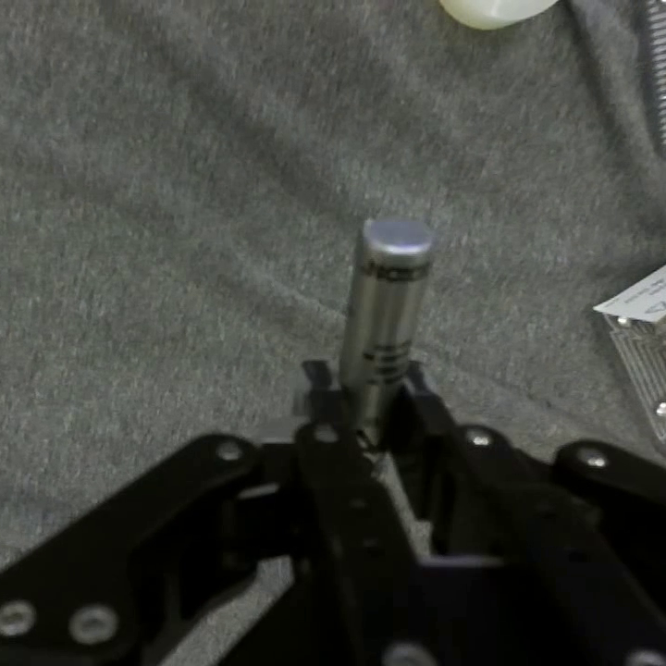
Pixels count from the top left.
To grasp the silver marker, the gripper must open about 1.5 cm.
The picture puts the silver marker at a depth of 14.3 cm.
The actual length of the silver marker is close to 4.7 cm.
